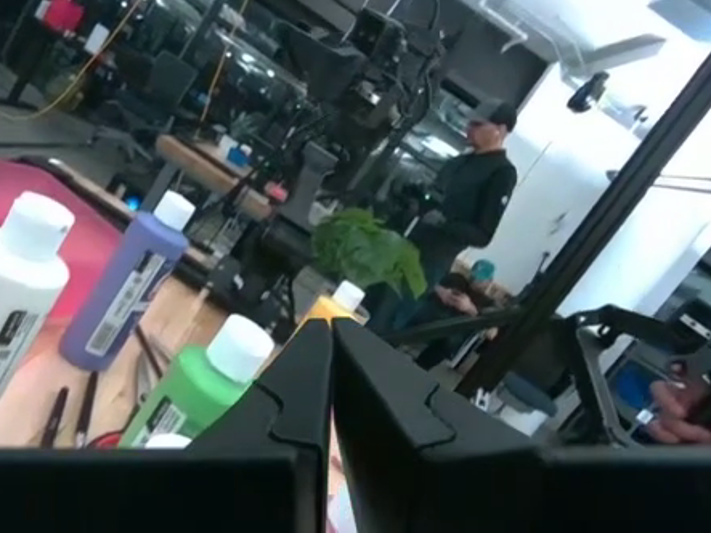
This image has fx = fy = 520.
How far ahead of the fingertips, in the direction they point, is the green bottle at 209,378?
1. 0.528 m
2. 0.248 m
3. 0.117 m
3
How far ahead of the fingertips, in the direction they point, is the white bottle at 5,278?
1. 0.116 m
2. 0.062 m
1
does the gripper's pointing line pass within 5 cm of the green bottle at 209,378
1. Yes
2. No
2
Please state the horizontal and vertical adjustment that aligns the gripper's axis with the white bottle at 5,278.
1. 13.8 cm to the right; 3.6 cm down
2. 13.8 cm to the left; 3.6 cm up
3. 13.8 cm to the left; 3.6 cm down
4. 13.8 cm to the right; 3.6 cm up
3
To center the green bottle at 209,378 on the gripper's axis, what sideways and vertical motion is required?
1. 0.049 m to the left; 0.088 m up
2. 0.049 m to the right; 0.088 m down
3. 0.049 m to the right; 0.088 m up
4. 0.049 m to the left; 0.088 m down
4
